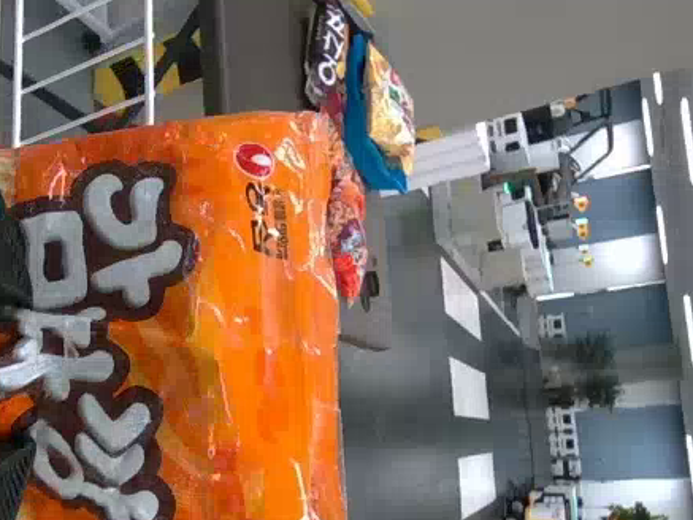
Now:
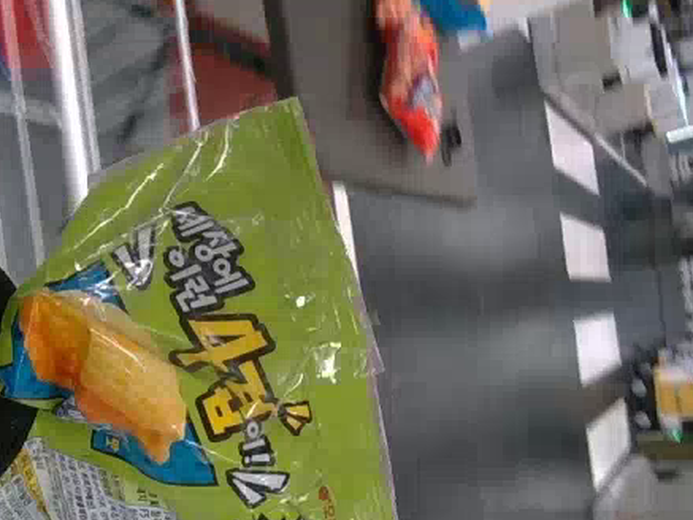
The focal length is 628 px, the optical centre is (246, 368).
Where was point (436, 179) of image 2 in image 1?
[354, 320]
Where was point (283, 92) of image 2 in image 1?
hidden
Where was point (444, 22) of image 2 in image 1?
[369, 176]
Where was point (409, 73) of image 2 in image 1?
[341, 221]
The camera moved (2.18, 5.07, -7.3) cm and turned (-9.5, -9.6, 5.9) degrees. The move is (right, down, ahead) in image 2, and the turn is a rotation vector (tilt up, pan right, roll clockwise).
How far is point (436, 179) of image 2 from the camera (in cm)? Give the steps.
Same point in image 1: (354, 320)
Lens distortion: small
Corrected for the turn = (354, 320) rotated by (9.5, 9.6, -5.9) degrees = (460, 191)
Shift in x = 460 - 436 = 24 px
Pixels from centre = 460 - 246 = 214 px
Depth = (focal length * move right - pixels from centre * move ahead) / shift = (628 * 2.18 - 214 * (-7.3)) / 24 = (1369.04 - (-1562.2)) / 24 = 2931.24 / 24 = 122.1 cm
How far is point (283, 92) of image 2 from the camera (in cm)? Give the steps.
Same point in image 1: hidden, so can't triangulate
Depth ~ 90.6 cm
